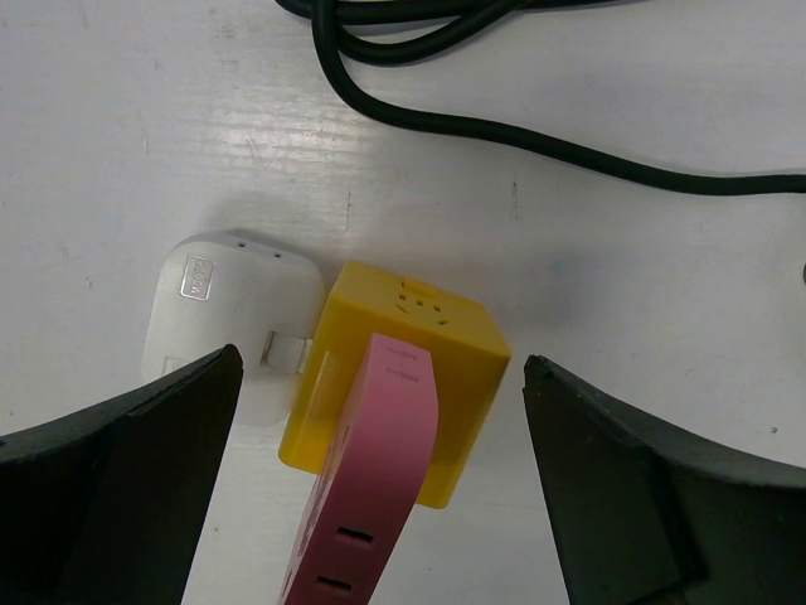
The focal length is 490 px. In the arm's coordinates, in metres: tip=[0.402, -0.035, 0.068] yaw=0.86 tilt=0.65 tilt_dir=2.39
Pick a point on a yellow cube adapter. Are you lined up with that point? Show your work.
Yellow cube adapter: at (370, 301)
Spot straight below the gripper: (381, 364)
Error right in the picture ≈ -0.004 m
Error up in the picture ≈ 0.018 m
Picture right, in the arm's axes = (cos(yaw), sin(yaw)) = (cos(0.86), sin(0.86)) = (0.652, 0.758)
Picture up, in the arm's axes = (-sin(yaw), cos(yaw)) = (-0.758, 0.652)
Move = error right × picture right + error up × picture up = -0.004 × (0.652, 0.758) + 0.018 × (-0.758, 0.652) = (-0.016, 0.009) m
New position = tip + move = (0.402, -0.035) + (-0.016, 0.009) = (0.386, -0.026) m
Length of the move = √((-0.016)² + 0.009²) = 0.018 m
Lined up (within 0.02 m)? 0.018 < 0.02, so yes
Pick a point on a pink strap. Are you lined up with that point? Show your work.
Pink strap: at (368, 485)
Spot straight below the gripper: (381, 364)
Error right in the picture ≈ -0.001 m
Error up in the picture ≈ -0.003 m
Picture right, in the arm's axes = (cos(yaw), sin(yaw)) = (cos(0.86), sin(0.86)) = (0.652, 0.758)
Picture up, in the arm's axes = (-sin(yaw), cos(yaw)) = (-0.758, 0.652)
Move = error right × picture right + error up × picture up = -0.001 × (0.652, 0.758) + (-0.003) × (-0.758, 0.652) = (0.002, -0.003) m
New position = tip + move = (0.402, -0.035) + (0.002, -0.003) = (0.404, -0.038) m
Length of the move = √(0.002² + (-0.003)²) = 0.004 m
Lined up (within 0.02 m)? 0.004 < 0.02, so yes
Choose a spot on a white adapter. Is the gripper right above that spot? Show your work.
White adapter: at (247, 295)
Spot straight below the gripper: (381, 364)
Error right in the picture ≈ -0.046 m
Error up in the picture ≈ 0.016 m
Picture right, in the arm's axes = (cos(yaw), sin(yaw)) = (cos(0.86), sin(0.86)) = (0.652, 0.758)
Picture up, in the arm's axes = (-sin(yaw), cos(yaw)) = (-0.758, 0.652)
Move = error right × picture right + error up × picture up = -0.046 × (0.652, 0.758) + 0.016 × (-0.758, 0.652) = (-0.042, -0.024) m
New position = tip + move = (0.402, -0.035) + (-0.042, -0.024) = (0.360, -0.059) m
Length of the move = √((-0.042)² + (-0.024)²) = 0.048 m
Lined up (within 0.02 m)? 0.048 ≥ 0.02, so no
